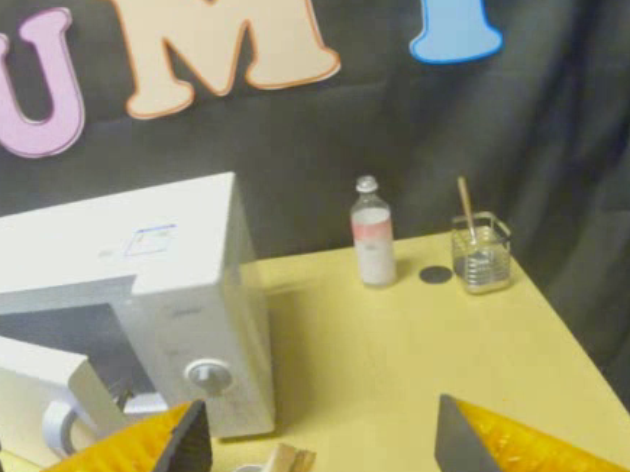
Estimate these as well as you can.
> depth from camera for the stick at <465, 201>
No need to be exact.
Approximately 0.71 meters
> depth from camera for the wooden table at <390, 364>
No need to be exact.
Approximately 0.57 meters
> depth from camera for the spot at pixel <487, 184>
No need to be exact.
Approximately 0.78 meters
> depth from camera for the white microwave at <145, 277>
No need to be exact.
Approximately 0.38 meters
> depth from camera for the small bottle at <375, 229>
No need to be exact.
Approximately 0.69 meters
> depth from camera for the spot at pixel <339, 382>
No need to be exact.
Approximately 0.55 meters
